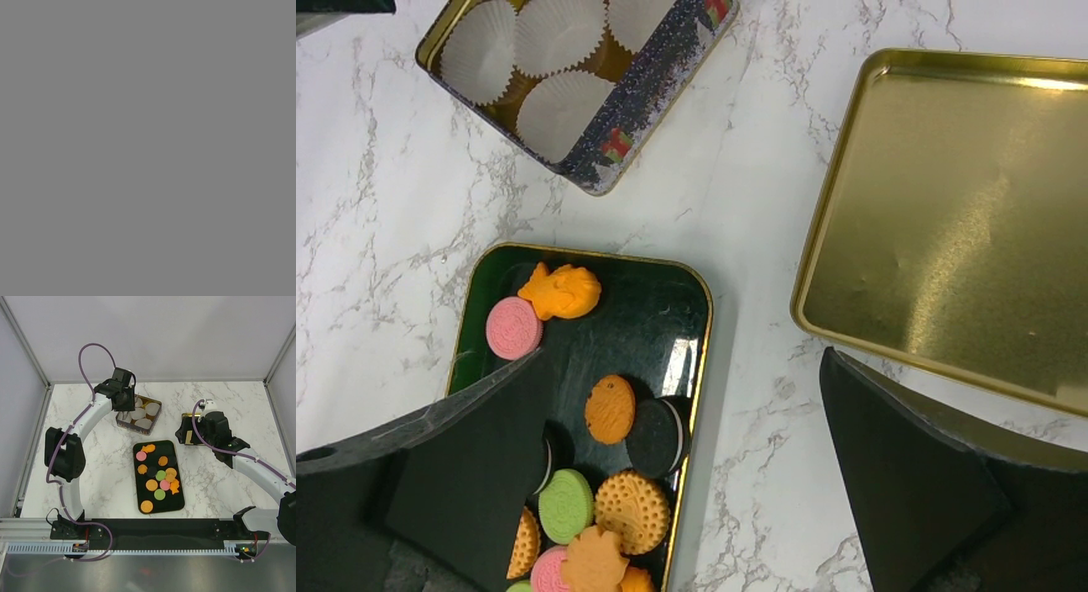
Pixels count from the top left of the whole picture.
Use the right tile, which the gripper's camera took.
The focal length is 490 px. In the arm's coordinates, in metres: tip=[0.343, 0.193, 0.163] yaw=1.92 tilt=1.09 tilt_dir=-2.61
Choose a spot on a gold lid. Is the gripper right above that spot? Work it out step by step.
Gold lid: at (964, 209)
Where the gripper would land: (767, 376)
Gap right in the image ≈ 0.113 m
Gap up in the image ≈ 0.088 m
Image right, in the arm's axes = (cos(yaw), sin(yaw)) = (cos(1.92), sin(1.92)) = (-0.342, 0.940)
Image up, in the arm's axes = (-sin(yaw), cos(yaw)) = (-0.940, -0.342)
Move = gap right × image right + gap up × image up = 0.113 × (-0.342, 0.940) + 0.088 × (-0.940, -0.342) = (-0.121, 0.076) m
Goal = tip + move = (0.343, 0.193) + (-0.121, 0.076) = (0.222, 0.269) m
Length of the move = √((-0.121)² + 0.076²) = 0.143 m
Lined up (within 0.02 m)? 0.143 ≥ 0.02, so no
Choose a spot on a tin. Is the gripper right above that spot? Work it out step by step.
Tin: at (656, 100)
Where the gripper would land: (767, 376)
Gap right in the image ≈ -0.061 m
Gap up in the image ≈ 0.179 m
Image right, in the arm's axes = (cos(yaw), sin(yaw)) = (cos(1.92), sin(1.92)) = (-0.342, 0.940)
Image up, in the arm's axes = (-sin(yaw), cos(yaw)) = (-0.940, -0.342)
Move = gap right × image right + gap up × image up = -0.061 × (-0.342, 0.940) + 0.179 × (-0.940, -0.342) = (-0.147, -0.119) m
Goal = tip + move = (0.343, 0.193) + (-0.147, -0.119) = (0.196, 0.074) m
Length of the move = √((-0.147)² + (-0.119)²) = 0.189 m
Lined up (within 0.02 m)? 0.189 ≥ 0.02, so no
